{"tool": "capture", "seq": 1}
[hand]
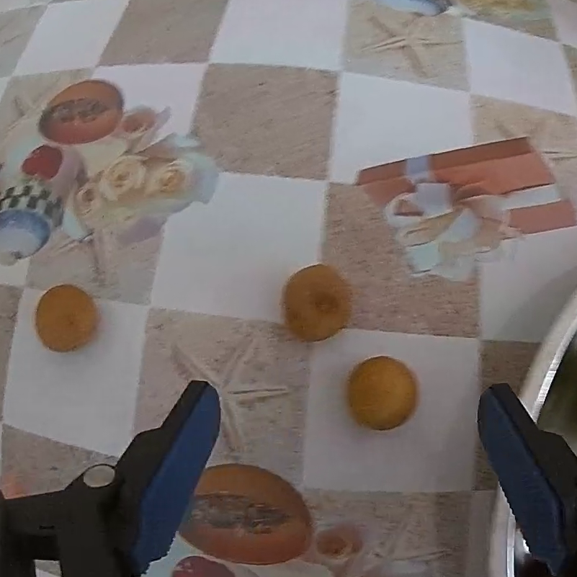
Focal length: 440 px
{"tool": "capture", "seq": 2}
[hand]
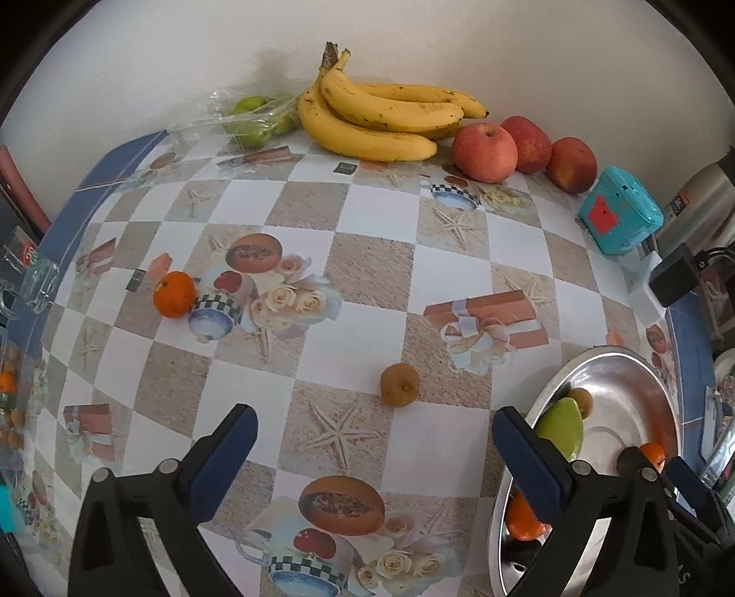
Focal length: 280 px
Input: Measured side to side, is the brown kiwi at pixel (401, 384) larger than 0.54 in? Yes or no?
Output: yes
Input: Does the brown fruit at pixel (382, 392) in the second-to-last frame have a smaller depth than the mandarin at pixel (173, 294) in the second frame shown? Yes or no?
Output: yes
